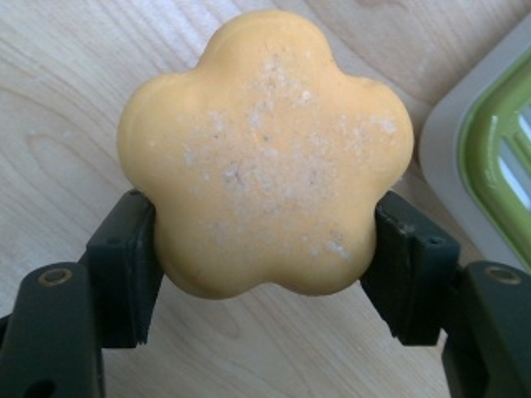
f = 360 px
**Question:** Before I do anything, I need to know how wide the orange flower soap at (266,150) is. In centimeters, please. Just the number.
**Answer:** 5.9

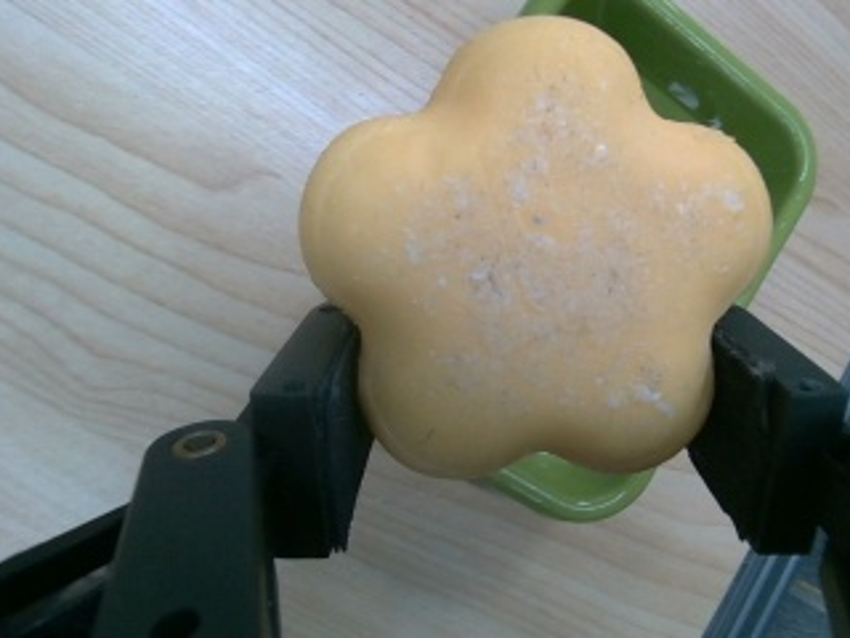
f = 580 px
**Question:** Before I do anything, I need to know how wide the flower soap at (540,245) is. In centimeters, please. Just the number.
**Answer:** 5.9

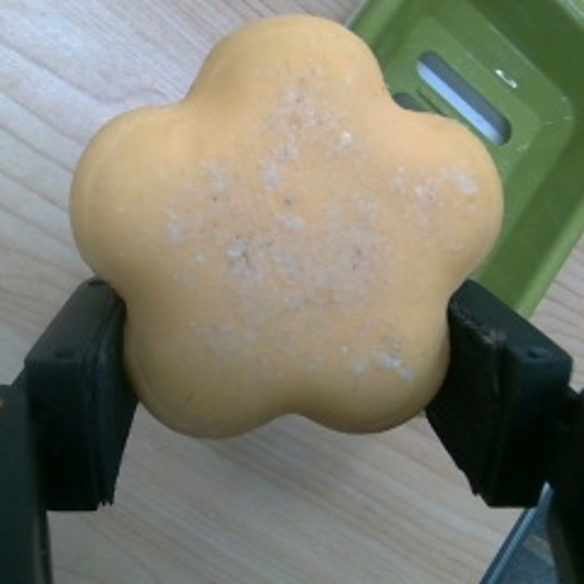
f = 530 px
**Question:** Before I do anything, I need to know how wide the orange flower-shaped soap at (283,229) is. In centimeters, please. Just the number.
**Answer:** 5.9

